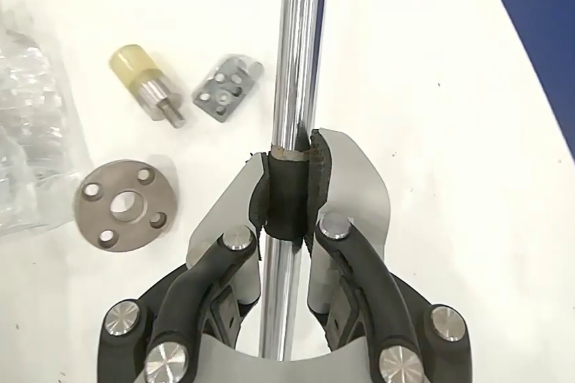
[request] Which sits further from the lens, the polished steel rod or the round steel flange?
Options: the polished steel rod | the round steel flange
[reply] the round steel flange
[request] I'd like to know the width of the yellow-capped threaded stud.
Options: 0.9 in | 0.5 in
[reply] 0.9 in
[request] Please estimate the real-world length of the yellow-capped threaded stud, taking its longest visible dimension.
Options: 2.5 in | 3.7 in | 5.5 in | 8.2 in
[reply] 2.5 in
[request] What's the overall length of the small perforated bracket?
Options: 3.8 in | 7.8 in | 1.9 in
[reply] 1.9 in
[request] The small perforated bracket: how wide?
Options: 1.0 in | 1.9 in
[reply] 1.0 in
